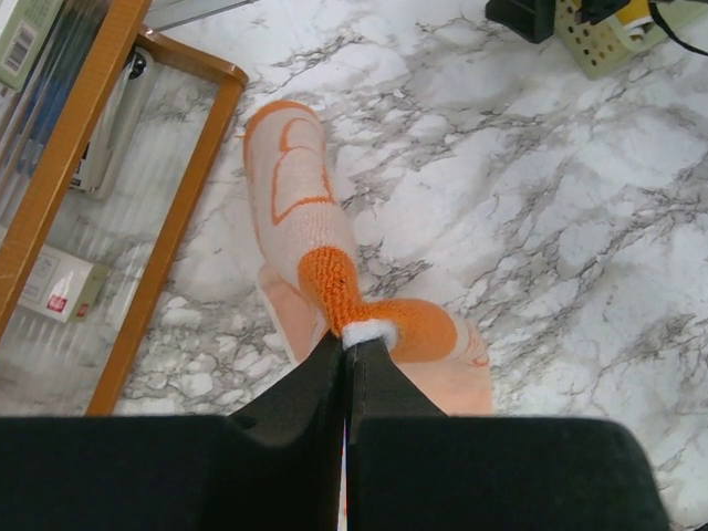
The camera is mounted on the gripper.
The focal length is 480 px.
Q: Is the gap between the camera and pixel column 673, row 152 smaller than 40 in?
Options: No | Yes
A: Yes
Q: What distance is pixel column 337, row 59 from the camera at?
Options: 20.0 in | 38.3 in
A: 20.0 in
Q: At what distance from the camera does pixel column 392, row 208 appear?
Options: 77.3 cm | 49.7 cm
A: 49.7 cm
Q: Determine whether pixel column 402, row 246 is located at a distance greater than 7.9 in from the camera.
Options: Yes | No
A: Yes
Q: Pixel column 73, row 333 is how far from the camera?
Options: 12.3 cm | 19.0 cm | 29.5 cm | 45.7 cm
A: 45.7 cm
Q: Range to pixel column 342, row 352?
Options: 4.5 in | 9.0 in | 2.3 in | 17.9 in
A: 4.5 in
